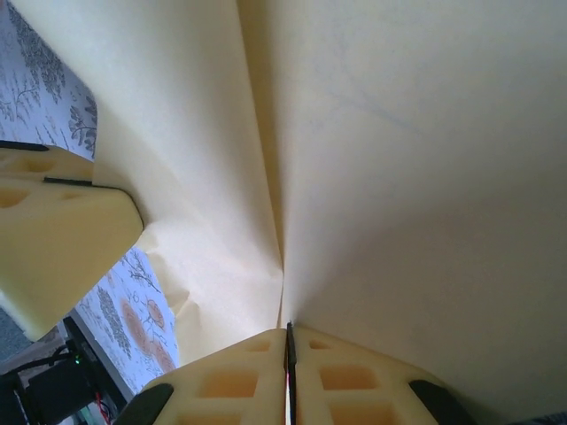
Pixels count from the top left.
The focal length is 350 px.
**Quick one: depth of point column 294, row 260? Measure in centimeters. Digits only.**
8.4

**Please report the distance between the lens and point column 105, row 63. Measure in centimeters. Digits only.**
7.4

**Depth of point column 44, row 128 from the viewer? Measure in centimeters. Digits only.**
23.5

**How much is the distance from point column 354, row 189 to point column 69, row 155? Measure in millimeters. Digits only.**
94

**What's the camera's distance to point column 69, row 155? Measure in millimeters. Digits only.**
109

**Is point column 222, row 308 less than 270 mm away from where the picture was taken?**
yes

